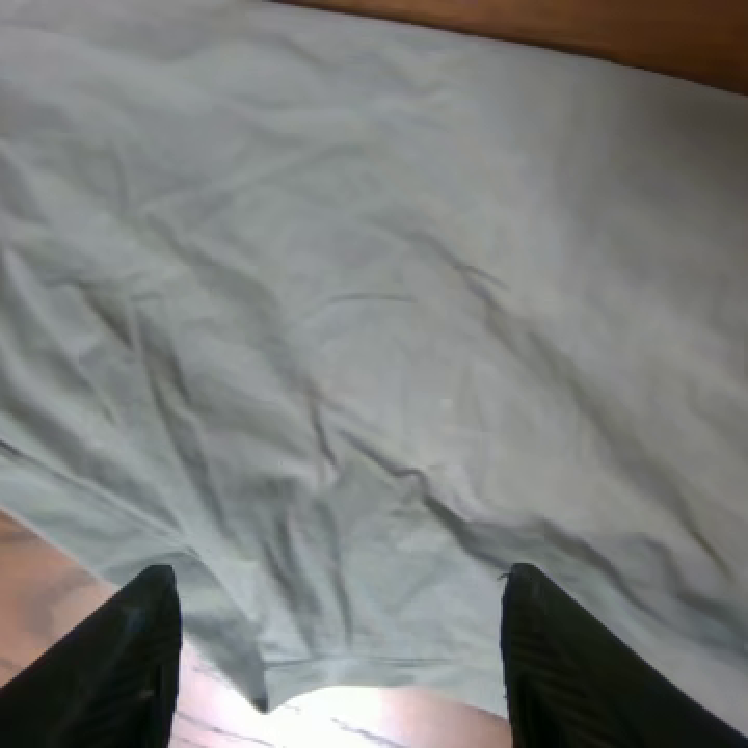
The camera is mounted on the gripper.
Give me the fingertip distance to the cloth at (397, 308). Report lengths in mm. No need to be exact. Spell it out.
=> Two hundred twenty-two millimetres
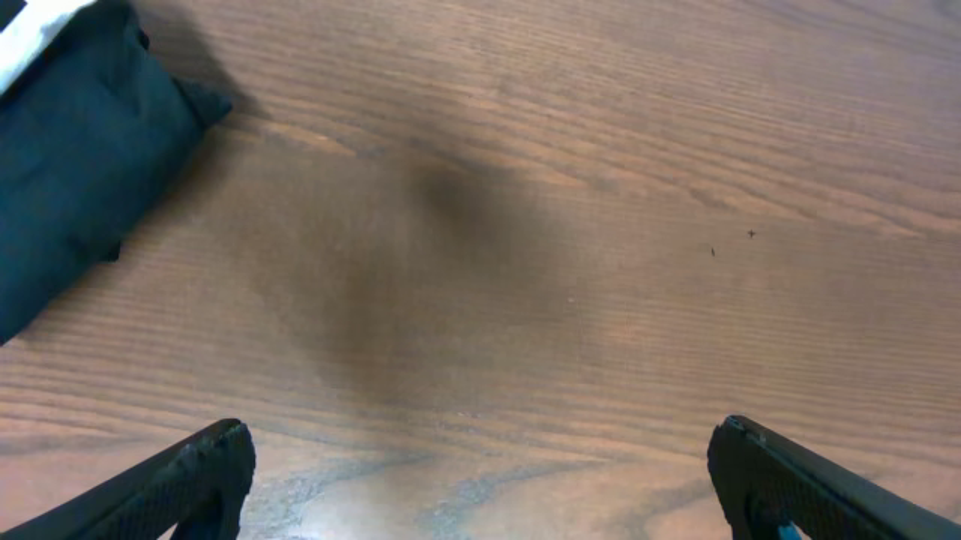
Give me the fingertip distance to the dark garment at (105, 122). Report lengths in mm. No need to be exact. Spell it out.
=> Two hundred twenty-three millimetres
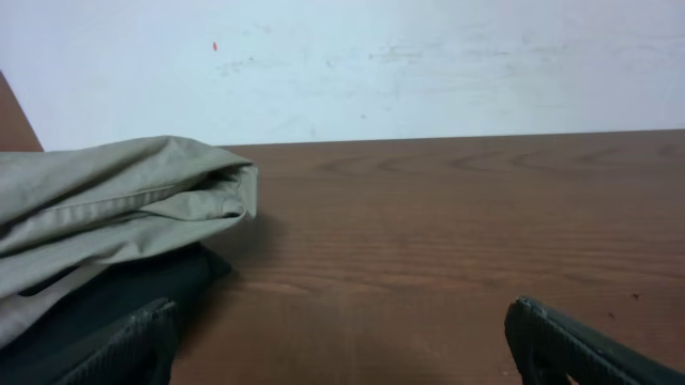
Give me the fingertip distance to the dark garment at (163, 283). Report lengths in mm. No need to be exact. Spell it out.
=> One hundred eighty-seven millimetres
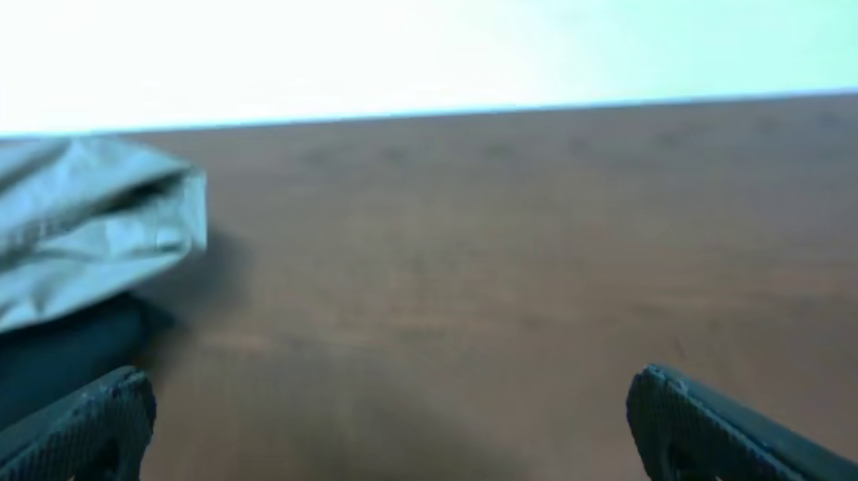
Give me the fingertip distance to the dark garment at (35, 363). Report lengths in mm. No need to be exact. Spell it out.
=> Two hundred fifteen millimetres
